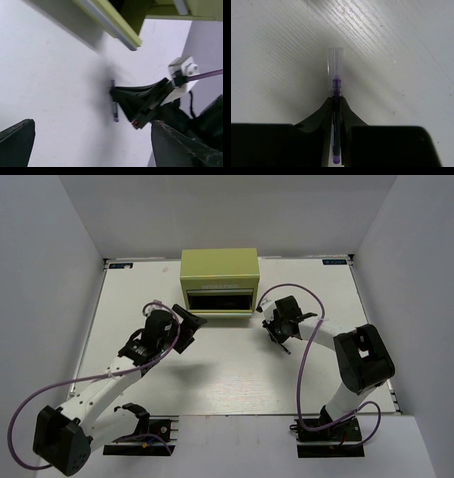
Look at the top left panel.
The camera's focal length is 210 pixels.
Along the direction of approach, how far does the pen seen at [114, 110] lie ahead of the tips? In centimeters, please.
20.6
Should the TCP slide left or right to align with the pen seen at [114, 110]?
right
